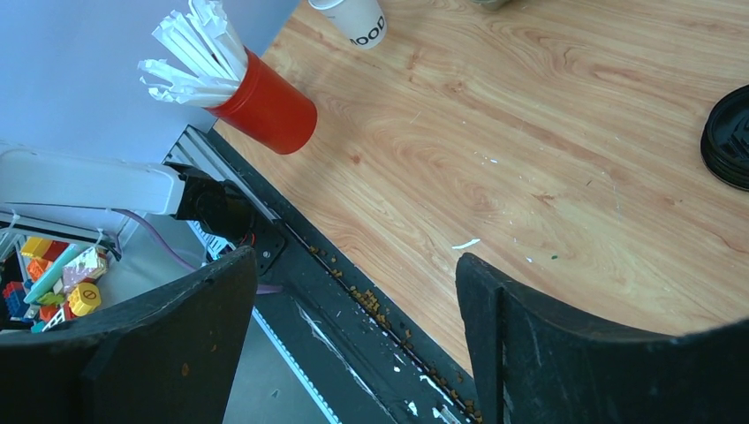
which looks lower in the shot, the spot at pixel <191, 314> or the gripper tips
The spot at pixel <191, 314>.
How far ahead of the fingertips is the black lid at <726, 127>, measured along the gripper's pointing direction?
188 millimetres.
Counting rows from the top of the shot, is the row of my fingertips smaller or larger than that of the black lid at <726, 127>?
Larger.
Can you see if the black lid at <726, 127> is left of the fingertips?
No.
